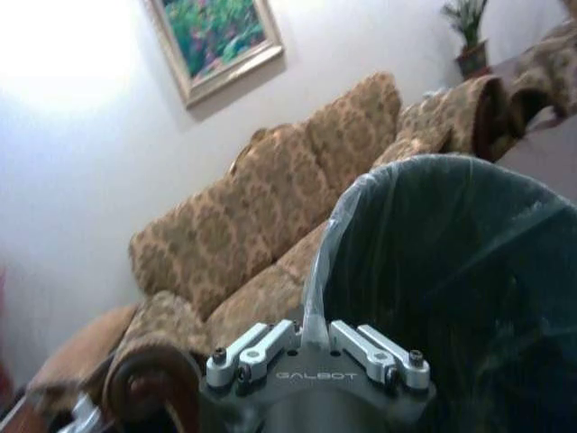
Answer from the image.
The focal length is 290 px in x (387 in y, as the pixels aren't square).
Operator: Estimate the distance between the camera and pixel (16, 201).
Robot: roughly 1.74m
Operator: Pixel (234, 66) — depth?
Robot: roughly 2.12m
Operator: How far off is pixel (302, 160) from whoever took this picture?
Robot: roughly 2.00m
